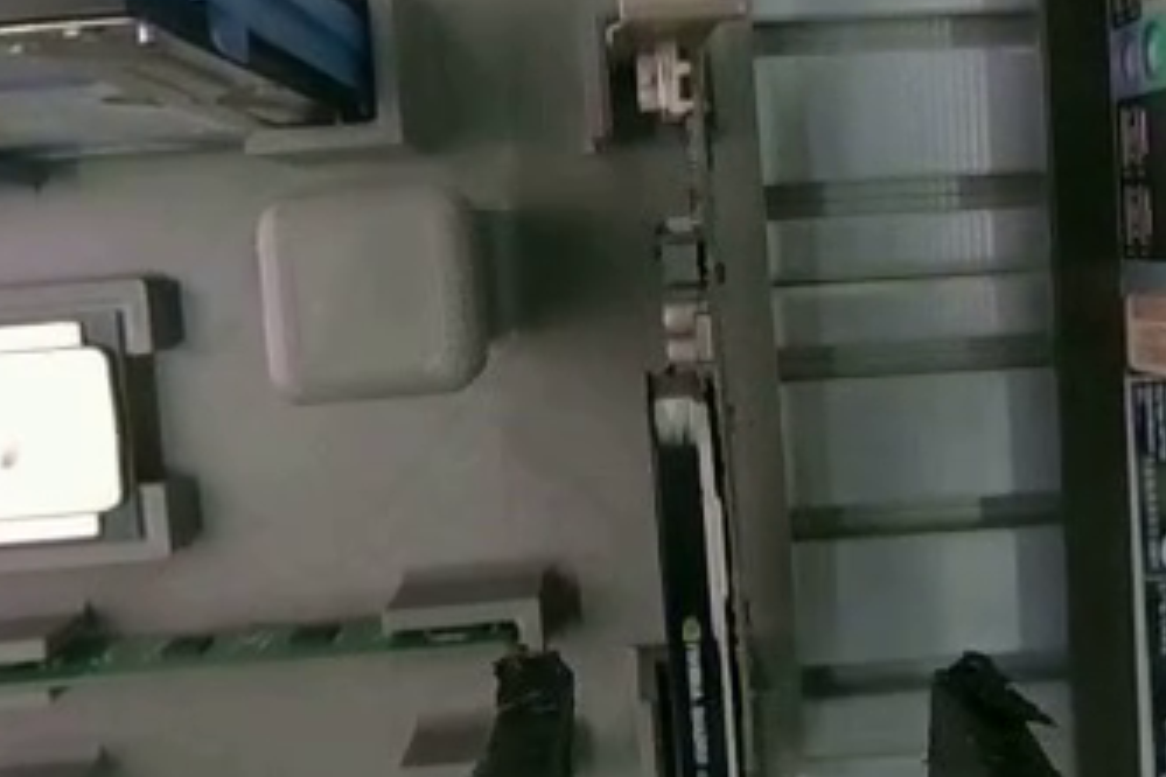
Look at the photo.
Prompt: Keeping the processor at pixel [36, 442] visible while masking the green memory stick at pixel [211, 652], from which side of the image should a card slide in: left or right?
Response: right

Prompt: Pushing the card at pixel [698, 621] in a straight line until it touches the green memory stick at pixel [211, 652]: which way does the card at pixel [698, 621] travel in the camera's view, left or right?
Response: left

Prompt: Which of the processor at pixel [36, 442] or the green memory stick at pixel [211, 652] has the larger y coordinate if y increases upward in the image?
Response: the processor

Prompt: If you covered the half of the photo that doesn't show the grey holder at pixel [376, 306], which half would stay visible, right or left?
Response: left

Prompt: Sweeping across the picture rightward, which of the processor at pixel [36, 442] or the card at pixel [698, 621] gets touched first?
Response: the processor

